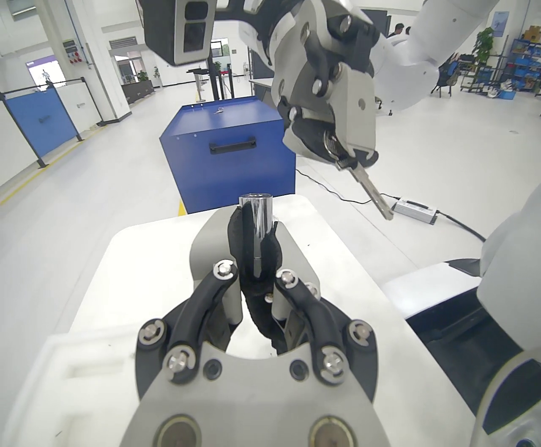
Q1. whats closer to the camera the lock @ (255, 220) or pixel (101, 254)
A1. lock @ (255, 220)

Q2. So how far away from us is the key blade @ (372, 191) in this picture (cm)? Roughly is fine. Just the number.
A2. 11

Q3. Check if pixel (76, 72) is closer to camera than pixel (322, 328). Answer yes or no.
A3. No.

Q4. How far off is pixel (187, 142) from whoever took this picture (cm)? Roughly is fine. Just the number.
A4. 58

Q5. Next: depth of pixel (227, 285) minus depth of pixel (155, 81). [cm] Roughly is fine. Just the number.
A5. -583

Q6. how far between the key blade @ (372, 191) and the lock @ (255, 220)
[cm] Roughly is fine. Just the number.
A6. 7

